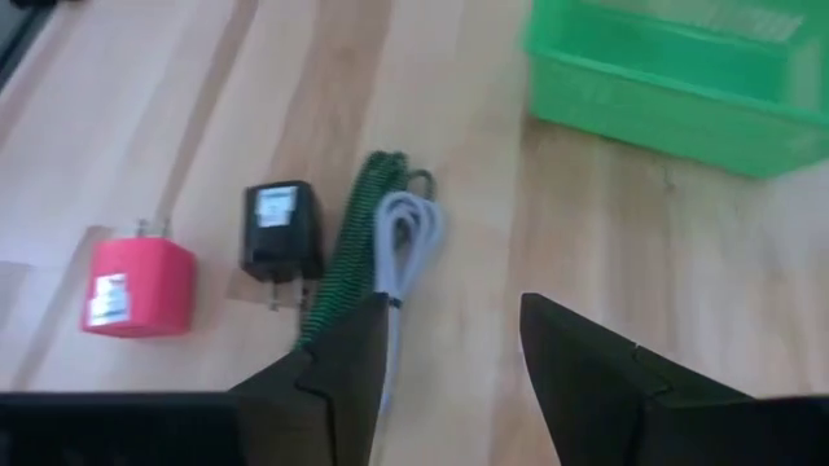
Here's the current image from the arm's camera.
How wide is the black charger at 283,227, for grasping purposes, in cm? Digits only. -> 3.4
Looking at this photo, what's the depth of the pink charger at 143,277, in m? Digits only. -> 0.178
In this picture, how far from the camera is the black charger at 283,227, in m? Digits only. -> 0.185
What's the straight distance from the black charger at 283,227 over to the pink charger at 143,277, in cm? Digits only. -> 6.2
